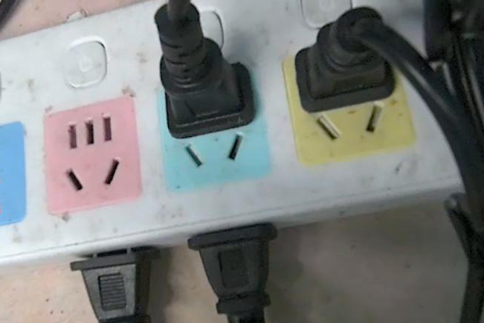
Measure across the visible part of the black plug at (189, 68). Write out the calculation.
Actual size: about 2.1 cm
Edges: (159, 73), (230, 62)
Size in pixels = sqrt((230 - 159)^2 + (73 - 62)^2) = 72 px
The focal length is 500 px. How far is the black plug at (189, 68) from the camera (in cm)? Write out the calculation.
Depth = focal length * actual size / size in pixels = 500 * 2.1 / 72 = 14.6 cm
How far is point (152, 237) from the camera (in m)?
0.160
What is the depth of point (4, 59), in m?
0.185
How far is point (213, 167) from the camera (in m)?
0.157
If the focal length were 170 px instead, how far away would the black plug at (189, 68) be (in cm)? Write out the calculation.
Depth = focal length * actual size / size in pixels = 170 * 2.1 / 72 = 5.0 cm
